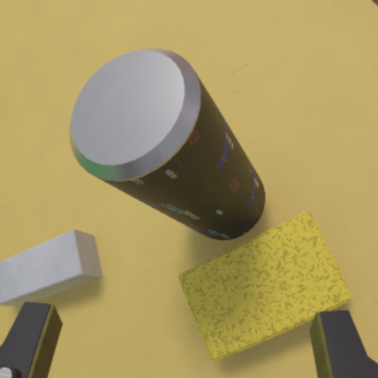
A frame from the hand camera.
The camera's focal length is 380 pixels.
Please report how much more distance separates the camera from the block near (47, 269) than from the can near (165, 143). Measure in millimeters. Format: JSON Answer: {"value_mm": 133}
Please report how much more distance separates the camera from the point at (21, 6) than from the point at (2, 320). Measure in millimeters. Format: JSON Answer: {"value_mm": 129}
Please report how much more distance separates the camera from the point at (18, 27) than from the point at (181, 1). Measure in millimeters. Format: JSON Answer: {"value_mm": 87}
